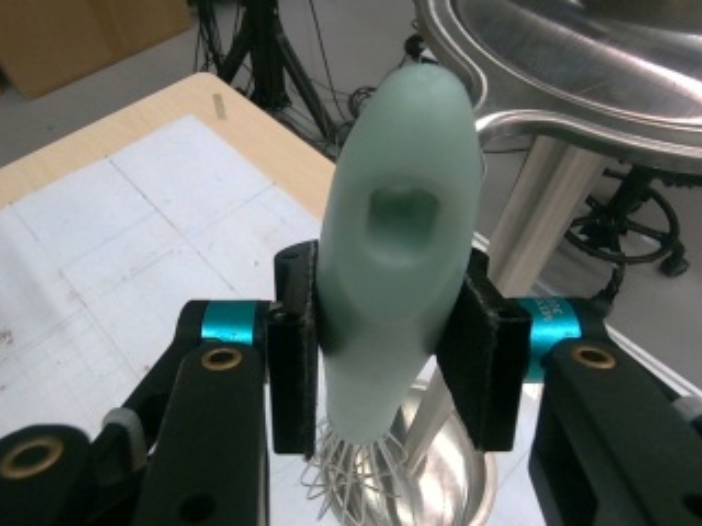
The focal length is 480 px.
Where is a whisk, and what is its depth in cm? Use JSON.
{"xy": [402, 204], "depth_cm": 7.5}
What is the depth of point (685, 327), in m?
1.238
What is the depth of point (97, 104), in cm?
174.6
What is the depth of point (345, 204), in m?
0.076
